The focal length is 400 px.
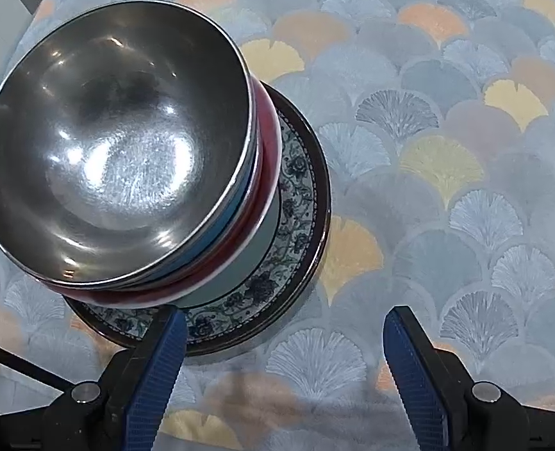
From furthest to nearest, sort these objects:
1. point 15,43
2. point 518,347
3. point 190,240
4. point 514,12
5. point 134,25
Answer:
point 15,43 → point 514,12 → point 518,347 → point 134,25 → point 190,240

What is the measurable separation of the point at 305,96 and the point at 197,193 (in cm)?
14.0

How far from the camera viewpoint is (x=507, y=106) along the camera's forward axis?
252 millimetres

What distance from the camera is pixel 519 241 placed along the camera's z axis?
0.736 feet

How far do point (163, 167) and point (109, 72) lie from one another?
52mm

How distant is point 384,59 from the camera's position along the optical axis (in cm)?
26.7

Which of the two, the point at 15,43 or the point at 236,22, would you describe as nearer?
the point at 236,22

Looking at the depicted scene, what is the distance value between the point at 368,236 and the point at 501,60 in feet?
0.631

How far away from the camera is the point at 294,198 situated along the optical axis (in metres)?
0.223

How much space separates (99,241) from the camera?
152 mm

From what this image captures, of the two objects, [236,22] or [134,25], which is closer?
[134,25]

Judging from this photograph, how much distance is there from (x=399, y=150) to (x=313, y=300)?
4.40 inches

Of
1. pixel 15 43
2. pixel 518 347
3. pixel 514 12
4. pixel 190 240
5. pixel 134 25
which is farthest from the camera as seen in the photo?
pixel 15 43

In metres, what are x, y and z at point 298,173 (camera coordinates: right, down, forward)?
(0.012, -0.029, 0.226)

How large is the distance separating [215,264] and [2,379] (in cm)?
22.0

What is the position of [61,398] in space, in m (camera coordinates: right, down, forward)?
(-0.048, 0.039, 0.072)

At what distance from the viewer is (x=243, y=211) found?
0.153m

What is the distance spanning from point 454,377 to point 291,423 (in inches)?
6.18

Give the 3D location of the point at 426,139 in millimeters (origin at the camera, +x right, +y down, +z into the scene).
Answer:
(100, -57, 248)

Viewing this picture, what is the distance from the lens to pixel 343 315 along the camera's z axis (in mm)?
221

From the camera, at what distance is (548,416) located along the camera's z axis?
66 mm

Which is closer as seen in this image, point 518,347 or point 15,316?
point 518,347

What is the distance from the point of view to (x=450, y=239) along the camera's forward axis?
0.228 meters
